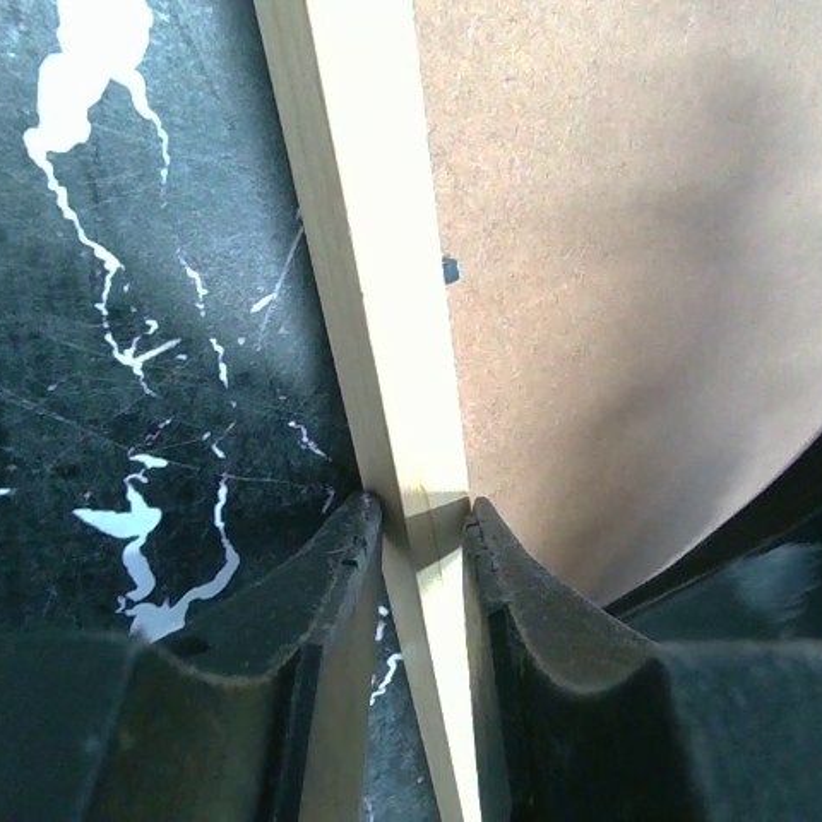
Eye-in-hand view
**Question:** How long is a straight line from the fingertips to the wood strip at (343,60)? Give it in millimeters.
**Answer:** 83 mm

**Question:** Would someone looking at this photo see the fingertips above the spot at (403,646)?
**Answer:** yes

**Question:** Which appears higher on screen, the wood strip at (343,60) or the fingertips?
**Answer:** the wood strip at (343,60)

